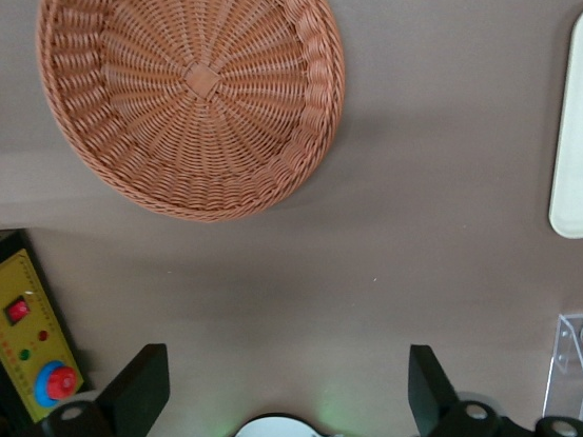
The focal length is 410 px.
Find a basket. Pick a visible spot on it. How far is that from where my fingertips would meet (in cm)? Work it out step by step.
Where the fingertips would meet: at (291, 351), depth ≈ 16.3 cm
Basket: at (192, 83), depth ≈ 44.0 cm
Ahead = object depth − fingertip depth = 44.0 − 16.3 = 27.7 cm
Right of the fingertips ≈ -12.8 cm
Down from the fingertips ≈ -20.0 cm
Distance = √(ahead² + right² + down²) = √(27.7² + (-12.8)² + (-20.0)²) = 36.5 cm
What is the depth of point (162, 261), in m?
0.541
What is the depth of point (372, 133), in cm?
46.3
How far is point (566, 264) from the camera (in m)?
0.525
